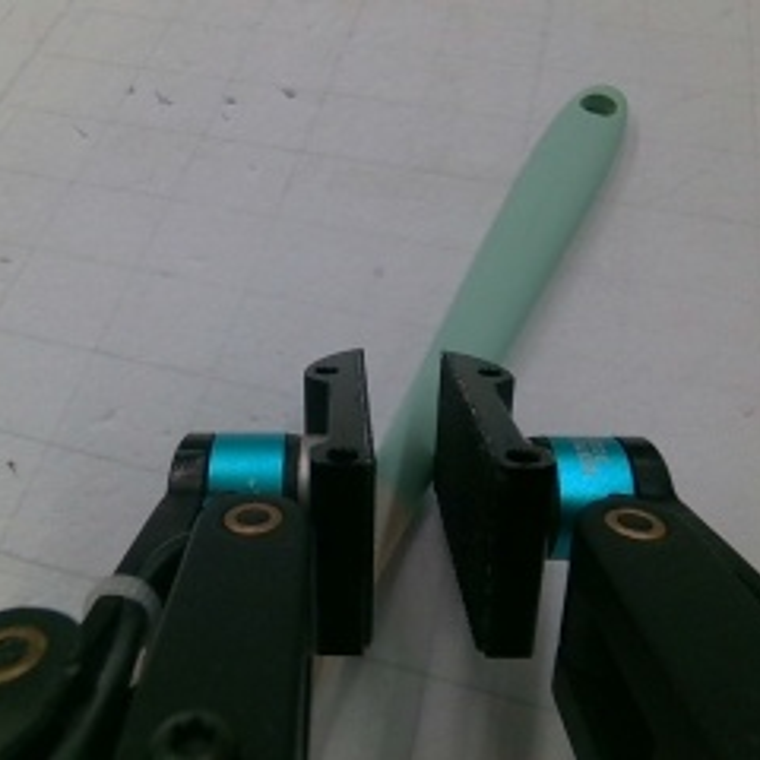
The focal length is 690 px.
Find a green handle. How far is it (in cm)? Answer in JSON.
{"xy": [565, 169], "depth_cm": 13.4}
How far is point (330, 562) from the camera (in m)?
0.077
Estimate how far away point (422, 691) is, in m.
0.099
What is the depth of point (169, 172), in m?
0.152
